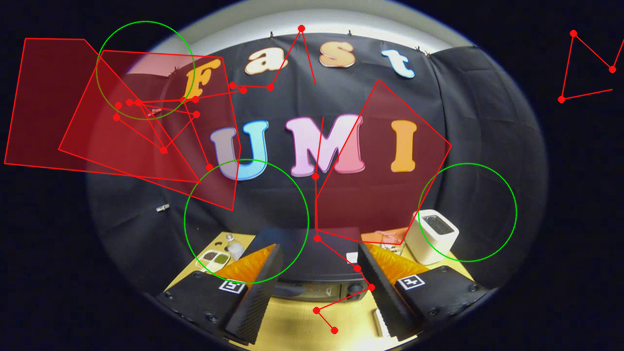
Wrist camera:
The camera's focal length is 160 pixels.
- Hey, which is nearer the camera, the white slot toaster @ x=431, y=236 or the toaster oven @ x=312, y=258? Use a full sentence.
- Of the white slot toaster @ x=431, y=236 and the toaster oven @ x=312, y=258, the shallower in depth is the toaster oven.
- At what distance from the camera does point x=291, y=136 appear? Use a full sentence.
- Point x=291, y=136 is at a depth of 0.740 m.
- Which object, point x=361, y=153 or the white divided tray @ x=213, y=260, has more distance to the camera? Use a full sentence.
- Of point x=361, y=153 and the white divided tray @ x=213, y=260, the one with the larger depth is point x=361, y=153.
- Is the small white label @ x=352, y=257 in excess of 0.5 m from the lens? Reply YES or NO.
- NO
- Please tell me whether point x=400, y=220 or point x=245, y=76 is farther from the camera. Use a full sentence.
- Of point x=400, y=220 and point x=245, y=76, the more distant from the viewpoint is point x=400, y=220.
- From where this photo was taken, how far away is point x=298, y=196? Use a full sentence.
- Point x=298, y=196 appears at a camera distance of 0.814 m.
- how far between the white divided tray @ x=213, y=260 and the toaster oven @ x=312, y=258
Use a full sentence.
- The direct distance between the white divided tray @ x=213, y=260 and the toaster oven @ x=312, y=258 works out to 0.477 m.
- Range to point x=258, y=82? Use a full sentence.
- The camera is separated from point x=258, y=82 by 0.651 m.
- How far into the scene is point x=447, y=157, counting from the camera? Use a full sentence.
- The distance between the camera and point x=447, y=157 comes out to 0.749 m.
